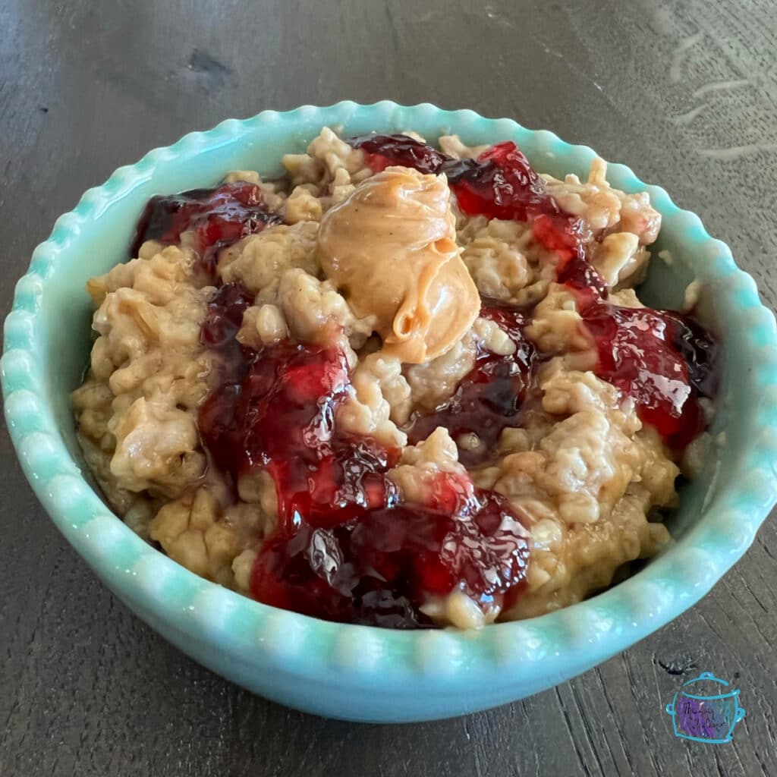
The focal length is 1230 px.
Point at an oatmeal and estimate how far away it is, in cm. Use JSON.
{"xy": [394, 385], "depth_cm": 22.2}
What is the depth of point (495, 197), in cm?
25.5
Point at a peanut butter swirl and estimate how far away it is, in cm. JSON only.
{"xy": [401, 262], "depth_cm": 22.4}
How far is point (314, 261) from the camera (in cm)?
23.4
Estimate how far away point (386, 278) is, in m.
0.22
